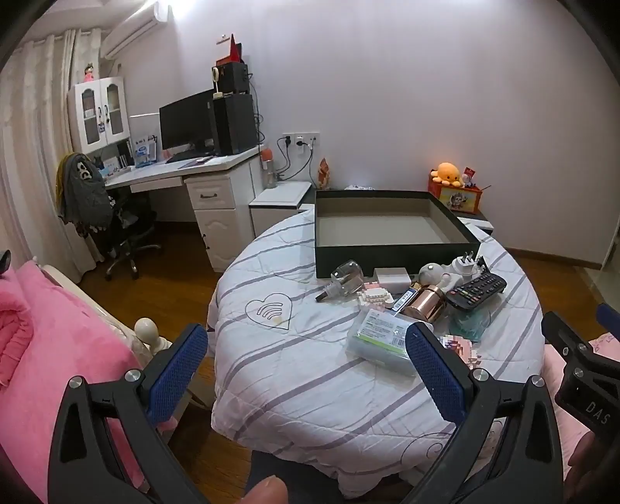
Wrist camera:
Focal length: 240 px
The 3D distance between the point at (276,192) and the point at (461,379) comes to 59.5 inches.
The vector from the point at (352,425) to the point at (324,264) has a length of 8.9 inches.
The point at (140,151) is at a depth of 66.6 inches.
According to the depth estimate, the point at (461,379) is 2.4 inches from the camera.
